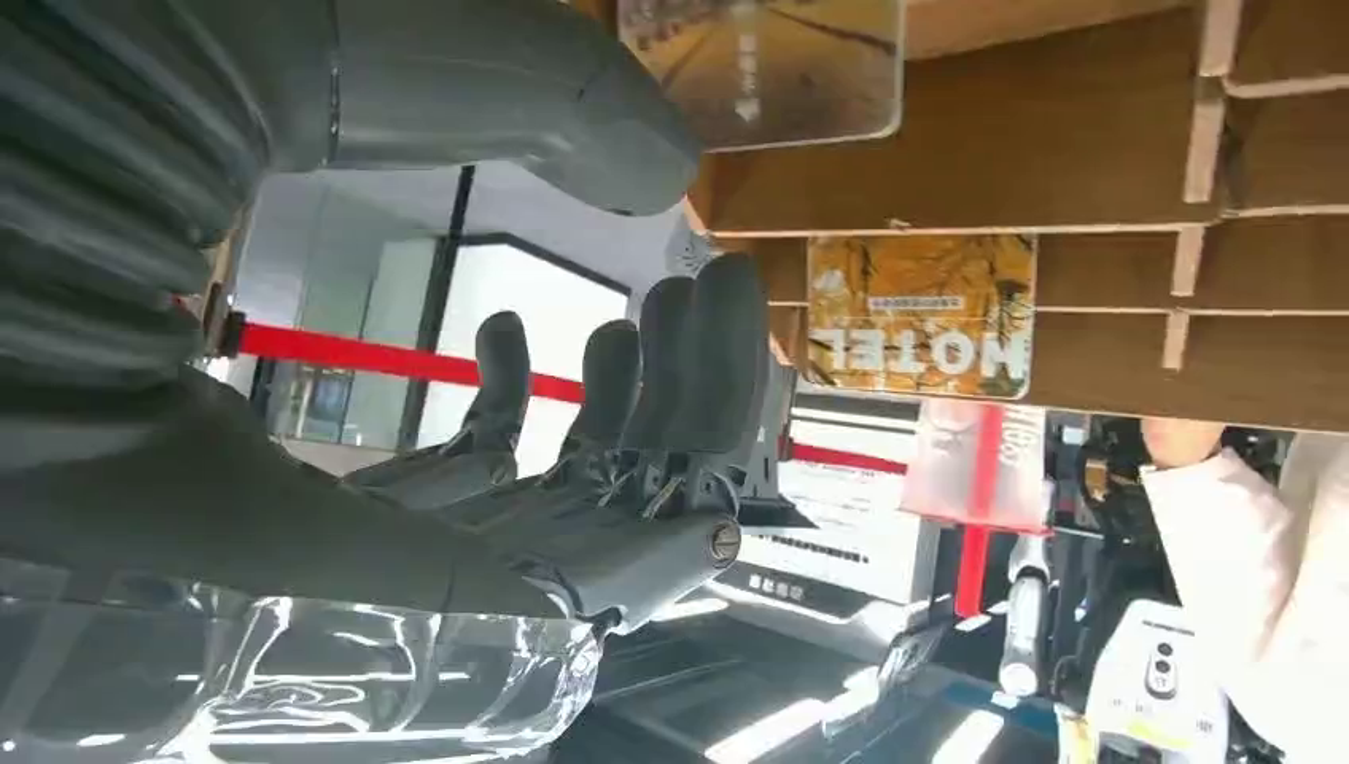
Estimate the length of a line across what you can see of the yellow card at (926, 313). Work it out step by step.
Physical size ≈ 5.4 cm
Edges: (806, 309), (1035, 317)
Apparent size = √((1035 − 806)² + (317 − 309)²) = 229 px
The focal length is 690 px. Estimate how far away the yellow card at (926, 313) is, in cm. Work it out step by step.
Distance = focal length × physical size ÷ apparent size = 690 × 5.4 ÷ 229 = 16.3 cm
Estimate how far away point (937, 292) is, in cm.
16.4
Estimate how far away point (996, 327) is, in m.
0.16
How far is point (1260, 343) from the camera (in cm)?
15.1
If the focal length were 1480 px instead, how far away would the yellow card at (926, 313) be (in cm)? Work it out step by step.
Distance = focal length × physical size ÷ apparent size = 1480 × 5.4 ÷ 229 = 34.9 cm
